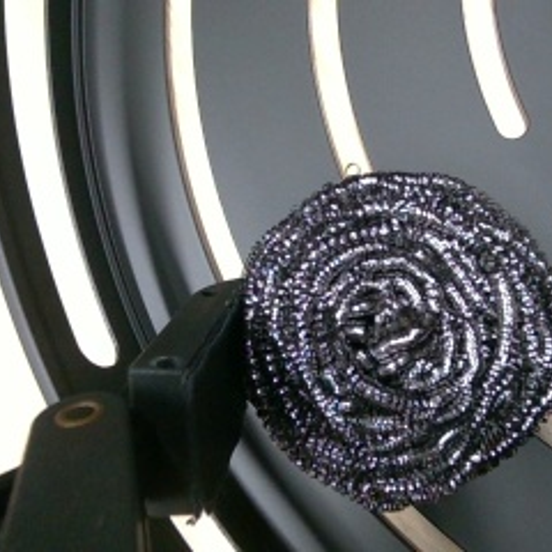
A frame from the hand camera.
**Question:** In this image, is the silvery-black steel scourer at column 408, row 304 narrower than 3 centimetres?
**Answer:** No

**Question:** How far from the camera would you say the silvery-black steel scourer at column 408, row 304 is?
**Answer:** 7.3 centimetres

